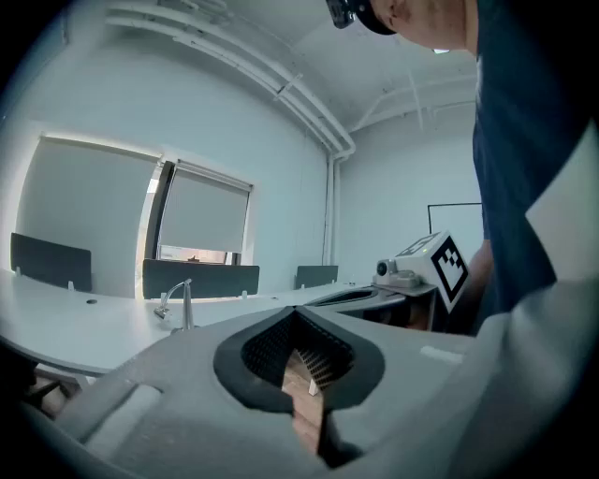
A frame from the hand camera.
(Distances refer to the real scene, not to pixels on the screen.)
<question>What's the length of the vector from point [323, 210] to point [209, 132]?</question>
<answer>Best guess: 5.2 feet.</answer>
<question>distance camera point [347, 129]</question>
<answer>Around 6.2 feet.</answer>
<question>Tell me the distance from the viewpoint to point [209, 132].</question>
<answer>It's 2.8 feet away.</answer>
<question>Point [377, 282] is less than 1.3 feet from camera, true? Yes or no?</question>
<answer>Yes.</answer>
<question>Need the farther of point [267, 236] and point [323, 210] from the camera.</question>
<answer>Point [323, 210] is the farther one.</answer>
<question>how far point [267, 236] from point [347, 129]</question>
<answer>Looks like 7.0 feet.</answer>
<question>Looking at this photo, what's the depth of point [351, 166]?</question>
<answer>6.8 feet.</answer>
